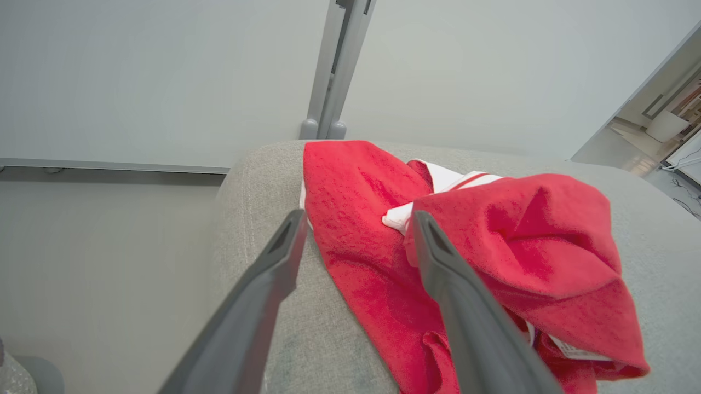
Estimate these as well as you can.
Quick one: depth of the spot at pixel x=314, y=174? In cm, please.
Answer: Around 21.6 centimetres.
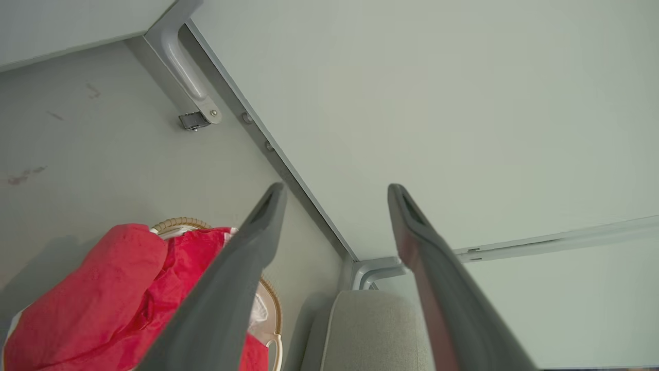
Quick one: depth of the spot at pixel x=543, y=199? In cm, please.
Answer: Around 64.2 centimetres.
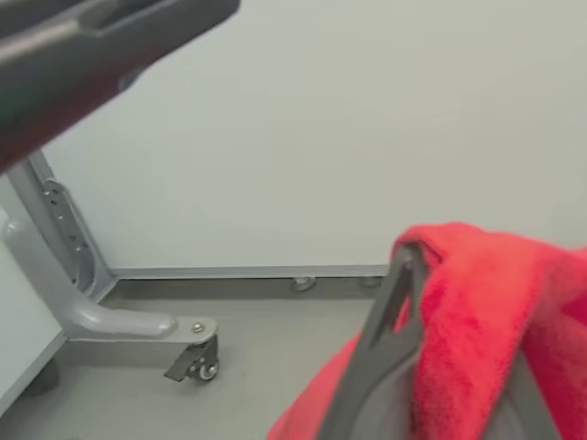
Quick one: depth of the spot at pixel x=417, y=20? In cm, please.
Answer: Around 60.2 centimetres.
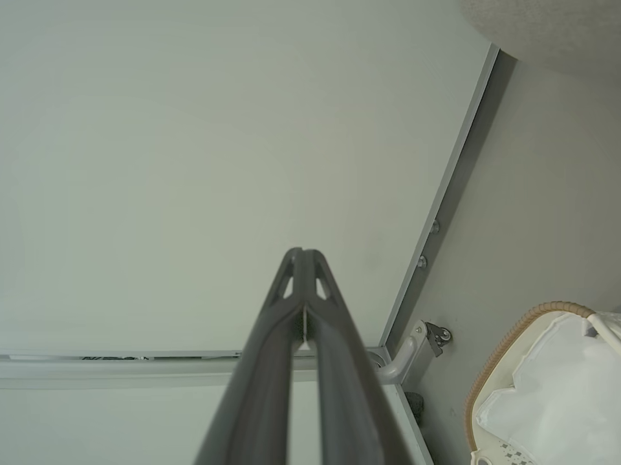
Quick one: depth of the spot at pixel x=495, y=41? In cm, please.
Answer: Around 29.7 centimetres.
